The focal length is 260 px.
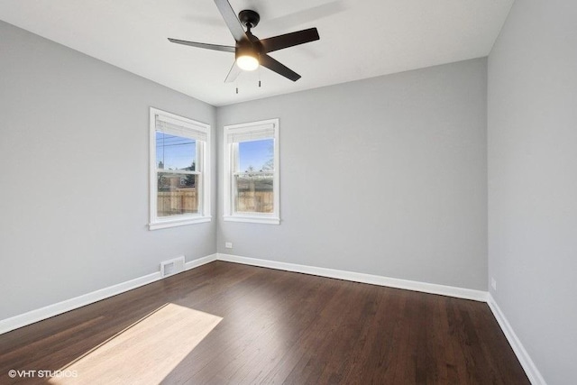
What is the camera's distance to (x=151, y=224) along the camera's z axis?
353 cm

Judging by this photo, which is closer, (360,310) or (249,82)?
(360,310)

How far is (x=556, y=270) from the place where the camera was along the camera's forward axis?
145 centimetres

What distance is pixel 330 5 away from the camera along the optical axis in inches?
83.4

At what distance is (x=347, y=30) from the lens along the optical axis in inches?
96.1

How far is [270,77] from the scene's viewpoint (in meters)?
3.45

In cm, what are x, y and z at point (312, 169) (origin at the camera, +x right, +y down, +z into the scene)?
(35, -33, 386)

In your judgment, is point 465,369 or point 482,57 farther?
point 482,57

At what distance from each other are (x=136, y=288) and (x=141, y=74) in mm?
2744

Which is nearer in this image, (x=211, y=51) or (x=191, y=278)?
(x=211, y=51)

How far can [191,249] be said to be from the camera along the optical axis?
164 inches

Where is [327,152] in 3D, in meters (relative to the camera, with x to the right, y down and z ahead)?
(0.56, -0.57, 3.74)

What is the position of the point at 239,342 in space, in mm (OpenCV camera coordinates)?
(-406, 1236, 2146)

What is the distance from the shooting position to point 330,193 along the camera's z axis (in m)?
3.72

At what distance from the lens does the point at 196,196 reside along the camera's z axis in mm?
4414

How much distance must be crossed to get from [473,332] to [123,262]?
150 inches

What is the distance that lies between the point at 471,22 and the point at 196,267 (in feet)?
14.9

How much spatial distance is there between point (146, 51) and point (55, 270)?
8.05ft

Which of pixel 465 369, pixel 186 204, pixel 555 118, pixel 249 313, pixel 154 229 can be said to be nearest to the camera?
pixel 555 118

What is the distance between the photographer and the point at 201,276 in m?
3.78

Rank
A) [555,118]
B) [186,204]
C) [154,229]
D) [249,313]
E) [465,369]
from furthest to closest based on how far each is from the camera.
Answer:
[186,204], [154,229], [249,313], [465,369], [555,118]

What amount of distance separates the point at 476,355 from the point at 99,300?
12.1 ft

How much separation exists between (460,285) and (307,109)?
3000 millimetres
